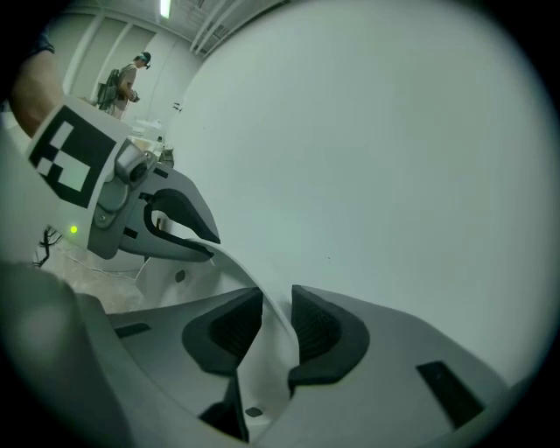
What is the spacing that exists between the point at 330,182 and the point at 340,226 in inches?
2.70

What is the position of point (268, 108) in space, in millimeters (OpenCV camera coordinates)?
(-28, -289, 278)

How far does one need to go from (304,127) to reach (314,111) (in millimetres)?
39

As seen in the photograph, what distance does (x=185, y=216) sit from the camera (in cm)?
14.6

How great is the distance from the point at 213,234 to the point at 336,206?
174mm

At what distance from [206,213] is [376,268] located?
0.229 metres

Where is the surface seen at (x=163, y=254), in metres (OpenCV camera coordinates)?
(-0.115, 0.032, 0.105)

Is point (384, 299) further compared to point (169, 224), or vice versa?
point (169, 224)

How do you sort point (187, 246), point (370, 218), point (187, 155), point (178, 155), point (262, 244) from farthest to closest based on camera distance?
point (178, 155) → point (187, 155) → point (262, 244) → point (370, 218) → point (187, 246)

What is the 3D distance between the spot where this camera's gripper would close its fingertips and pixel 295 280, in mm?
120

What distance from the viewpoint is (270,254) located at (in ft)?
0.803

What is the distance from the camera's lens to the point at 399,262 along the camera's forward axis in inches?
5.14

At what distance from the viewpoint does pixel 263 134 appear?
279 millimetres

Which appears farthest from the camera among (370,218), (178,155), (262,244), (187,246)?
(178,155)

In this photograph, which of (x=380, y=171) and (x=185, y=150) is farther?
(x=185, y=150)

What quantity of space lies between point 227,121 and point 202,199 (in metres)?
0.415

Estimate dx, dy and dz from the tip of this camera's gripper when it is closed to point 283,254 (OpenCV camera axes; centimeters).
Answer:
(1.6, 0.4, 12.4)

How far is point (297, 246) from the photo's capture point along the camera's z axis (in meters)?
0.217

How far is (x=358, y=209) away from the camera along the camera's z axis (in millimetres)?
167

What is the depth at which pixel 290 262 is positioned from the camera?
0.222 meters

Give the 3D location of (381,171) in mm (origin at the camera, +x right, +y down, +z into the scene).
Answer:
(140, -69, 149)

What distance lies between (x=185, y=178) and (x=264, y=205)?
0.506ft

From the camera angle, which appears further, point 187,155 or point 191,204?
point 187,155

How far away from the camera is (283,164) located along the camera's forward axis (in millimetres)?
241

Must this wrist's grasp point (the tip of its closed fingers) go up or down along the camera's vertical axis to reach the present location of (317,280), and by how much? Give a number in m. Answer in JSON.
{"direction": "down", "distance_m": 0.038}

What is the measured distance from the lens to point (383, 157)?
5.77 inches

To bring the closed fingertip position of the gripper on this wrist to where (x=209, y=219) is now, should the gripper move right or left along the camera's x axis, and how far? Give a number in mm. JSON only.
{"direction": "left", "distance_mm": 80}
